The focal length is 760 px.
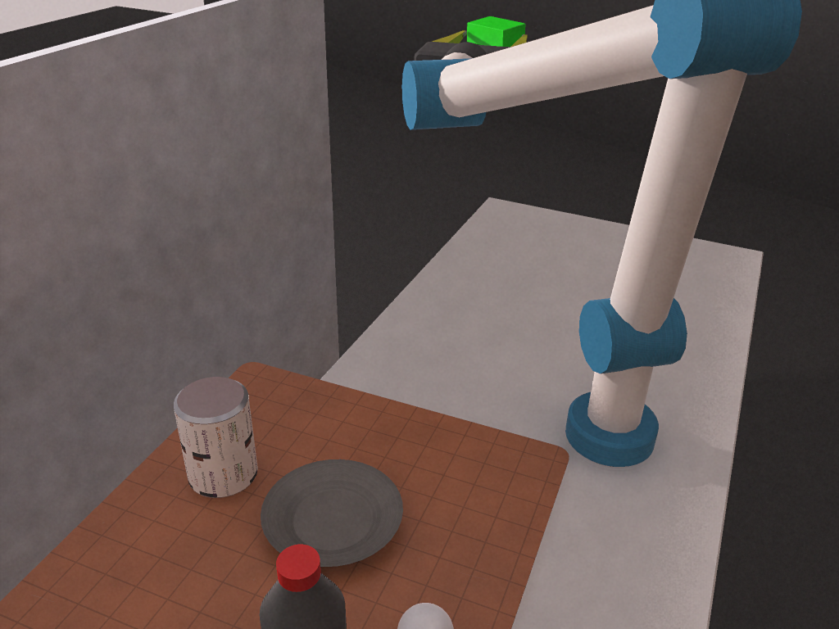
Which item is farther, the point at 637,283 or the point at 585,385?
the point at 585,385

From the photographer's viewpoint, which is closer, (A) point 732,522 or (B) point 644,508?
(B) point 644,508

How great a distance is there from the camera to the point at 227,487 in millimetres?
791

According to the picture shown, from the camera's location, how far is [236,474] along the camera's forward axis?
0.79m

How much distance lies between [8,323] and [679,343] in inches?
31.55

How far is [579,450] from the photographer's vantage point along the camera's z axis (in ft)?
2.84

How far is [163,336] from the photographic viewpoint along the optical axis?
1.24m

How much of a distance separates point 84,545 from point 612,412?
1.847ft

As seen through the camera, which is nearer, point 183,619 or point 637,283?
point 183,619

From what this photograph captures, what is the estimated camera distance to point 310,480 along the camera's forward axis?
0.81 meters

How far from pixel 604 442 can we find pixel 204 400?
43.2 centimetres

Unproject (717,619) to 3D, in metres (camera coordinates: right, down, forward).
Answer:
(0.564, 0.578, 1.439)

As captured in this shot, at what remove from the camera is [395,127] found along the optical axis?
12.259 ft

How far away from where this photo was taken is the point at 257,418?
910 millimetres

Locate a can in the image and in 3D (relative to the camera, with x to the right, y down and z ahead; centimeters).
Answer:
(216, 436), at (-20.1, 12.1, 75.2)

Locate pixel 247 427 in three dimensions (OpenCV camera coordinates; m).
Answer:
(-0.176, 0.117, 0.780)

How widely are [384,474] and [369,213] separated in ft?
7.13

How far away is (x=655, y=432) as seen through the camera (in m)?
0.86
